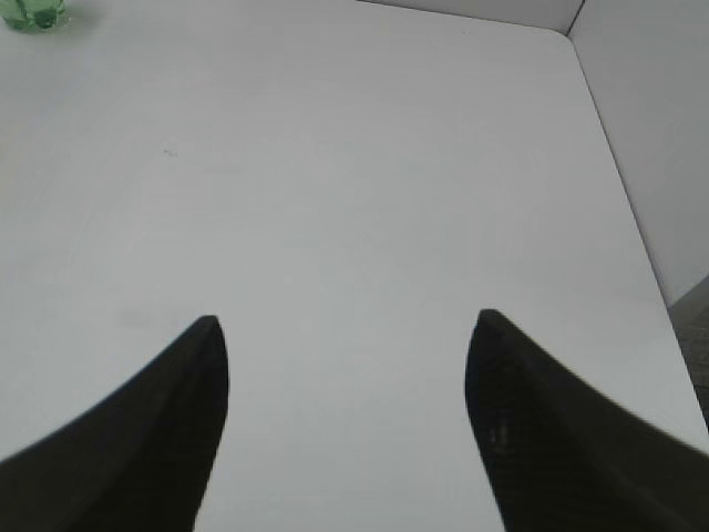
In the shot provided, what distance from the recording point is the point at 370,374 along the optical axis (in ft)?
1.230

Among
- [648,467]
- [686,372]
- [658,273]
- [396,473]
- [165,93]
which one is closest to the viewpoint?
[648,467]

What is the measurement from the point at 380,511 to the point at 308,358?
106mm

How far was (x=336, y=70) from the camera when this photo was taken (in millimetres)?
556

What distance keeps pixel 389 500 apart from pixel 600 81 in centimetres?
46.9

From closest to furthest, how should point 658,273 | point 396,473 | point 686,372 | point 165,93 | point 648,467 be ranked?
point 648,467 → point 396,473 → point 686,372 → point 658,273 → point 165,93

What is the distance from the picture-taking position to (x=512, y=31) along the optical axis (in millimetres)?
635

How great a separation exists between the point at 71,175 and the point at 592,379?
428 mm

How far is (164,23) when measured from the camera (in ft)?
1.848

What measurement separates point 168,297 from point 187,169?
12.3cm

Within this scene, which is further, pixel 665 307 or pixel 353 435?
pixel 665 307

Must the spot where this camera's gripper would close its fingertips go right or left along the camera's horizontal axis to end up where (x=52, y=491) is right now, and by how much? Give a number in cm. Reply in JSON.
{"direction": "left", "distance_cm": 3.3}

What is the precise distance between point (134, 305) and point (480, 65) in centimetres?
42.6

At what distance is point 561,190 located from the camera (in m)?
0.498

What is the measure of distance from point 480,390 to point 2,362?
348 mm

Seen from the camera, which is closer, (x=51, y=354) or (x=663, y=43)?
(x=51, y=354)

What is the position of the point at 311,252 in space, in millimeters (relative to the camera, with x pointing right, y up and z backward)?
(-35, -5, -426)

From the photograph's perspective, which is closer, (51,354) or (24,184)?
(51,354)

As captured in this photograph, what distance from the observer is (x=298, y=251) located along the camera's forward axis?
42.5 centimetres

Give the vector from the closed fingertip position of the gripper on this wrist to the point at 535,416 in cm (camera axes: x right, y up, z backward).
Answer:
(3.0, -0.2, 3.4)

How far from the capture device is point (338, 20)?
1.985 ft

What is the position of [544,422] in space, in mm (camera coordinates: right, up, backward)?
(29, -27, -84)

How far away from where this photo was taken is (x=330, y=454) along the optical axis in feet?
1.121

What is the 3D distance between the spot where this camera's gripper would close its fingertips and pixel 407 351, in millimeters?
274

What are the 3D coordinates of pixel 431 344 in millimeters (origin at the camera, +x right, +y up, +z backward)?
(54, -71, -394)

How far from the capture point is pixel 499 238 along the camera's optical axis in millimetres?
457

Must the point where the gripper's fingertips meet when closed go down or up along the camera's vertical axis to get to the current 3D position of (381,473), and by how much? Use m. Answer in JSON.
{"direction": "down", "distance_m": 0.116}
